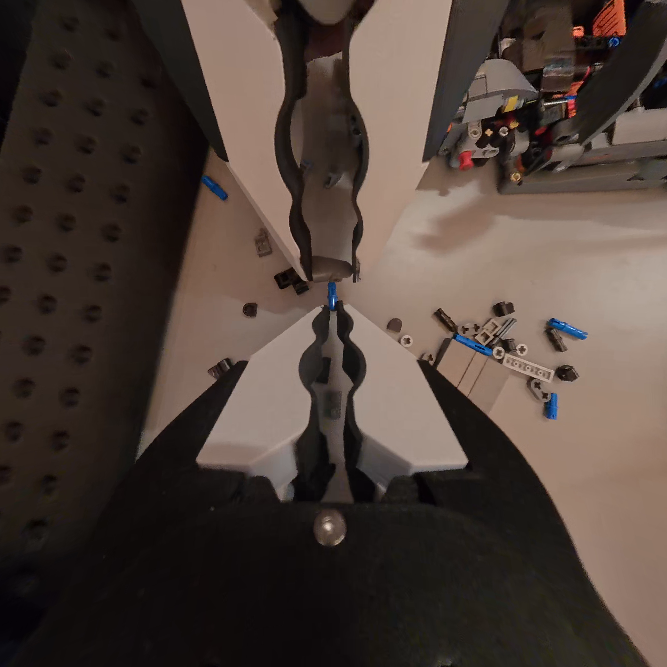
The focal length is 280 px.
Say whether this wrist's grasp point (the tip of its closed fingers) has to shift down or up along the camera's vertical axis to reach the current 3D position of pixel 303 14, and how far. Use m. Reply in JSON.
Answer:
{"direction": "up", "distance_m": 0.094}

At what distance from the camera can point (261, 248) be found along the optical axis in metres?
0.170

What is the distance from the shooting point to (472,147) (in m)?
0.159

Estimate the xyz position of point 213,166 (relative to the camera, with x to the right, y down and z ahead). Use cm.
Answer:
(-7.4, -10.3, 17.3)

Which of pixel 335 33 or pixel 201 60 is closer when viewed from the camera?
pixel 201 60

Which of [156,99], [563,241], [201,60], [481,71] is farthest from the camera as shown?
[563,241]

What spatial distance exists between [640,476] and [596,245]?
0.487 feet

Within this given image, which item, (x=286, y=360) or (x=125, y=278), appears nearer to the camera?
(x=286, y=360)

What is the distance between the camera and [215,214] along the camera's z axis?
171 mm

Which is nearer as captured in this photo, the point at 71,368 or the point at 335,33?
the point at 335,33

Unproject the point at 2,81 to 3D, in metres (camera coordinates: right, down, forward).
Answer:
(-0.321, -0.245, 0.272)

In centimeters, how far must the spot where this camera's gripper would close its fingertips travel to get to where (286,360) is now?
6.5

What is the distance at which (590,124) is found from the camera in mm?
129

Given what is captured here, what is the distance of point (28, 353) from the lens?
14.2cm

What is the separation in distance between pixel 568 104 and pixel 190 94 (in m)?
0.181

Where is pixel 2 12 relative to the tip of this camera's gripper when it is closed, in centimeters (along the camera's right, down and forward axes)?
(-31.9, -29.4, 11.7)

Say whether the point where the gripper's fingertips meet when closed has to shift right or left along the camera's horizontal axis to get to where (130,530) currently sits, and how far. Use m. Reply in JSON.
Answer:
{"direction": "left", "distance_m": 0.038}

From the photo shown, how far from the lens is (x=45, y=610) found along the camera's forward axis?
0.447ft

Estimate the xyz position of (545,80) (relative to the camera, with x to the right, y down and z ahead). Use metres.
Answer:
(0.106, -0.127, 0.140)

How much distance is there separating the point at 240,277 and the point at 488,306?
0.510ft

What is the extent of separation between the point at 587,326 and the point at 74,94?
0.326 metres

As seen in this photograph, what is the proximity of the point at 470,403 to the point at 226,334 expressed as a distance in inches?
5.42

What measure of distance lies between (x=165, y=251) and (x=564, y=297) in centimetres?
24.5

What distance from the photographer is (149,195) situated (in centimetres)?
15.2

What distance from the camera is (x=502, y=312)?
0.557 feet

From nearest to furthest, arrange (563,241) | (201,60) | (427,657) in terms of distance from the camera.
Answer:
1. (427,657)
2. (201,60)
3. (563,241)

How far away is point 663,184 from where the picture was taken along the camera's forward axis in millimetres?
185
